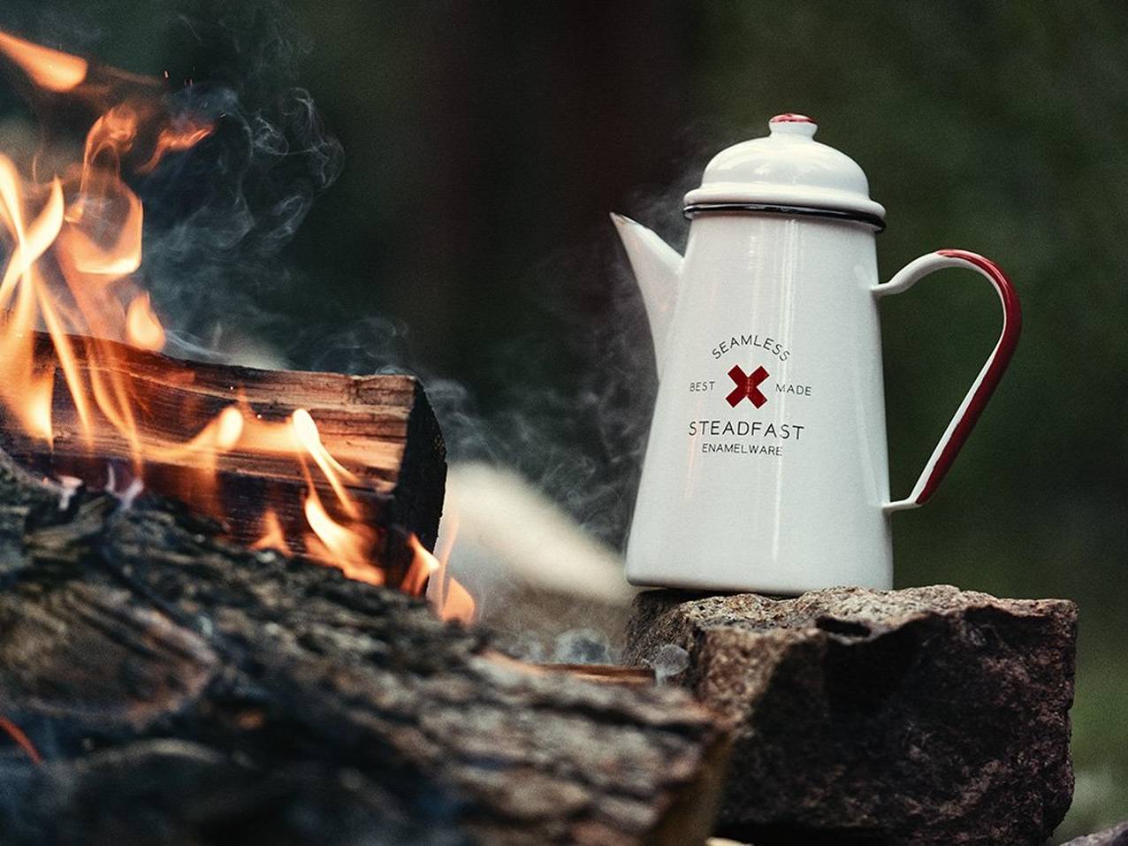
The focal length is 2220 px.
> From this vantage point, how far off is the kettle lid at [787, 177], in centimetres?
102.4 centimetres
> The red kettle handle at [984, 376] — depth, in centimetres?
100.7 centimetres
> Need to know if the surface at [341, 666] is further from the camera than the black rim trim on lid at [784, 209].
no
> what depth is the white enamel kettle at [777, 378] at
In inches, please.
40.0 inches
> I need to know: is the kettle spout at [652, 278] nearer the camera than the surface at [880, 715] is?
no
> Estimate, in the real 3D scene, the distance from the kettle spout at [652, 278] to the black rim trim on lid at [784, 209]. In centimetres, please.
8.9 centimetres
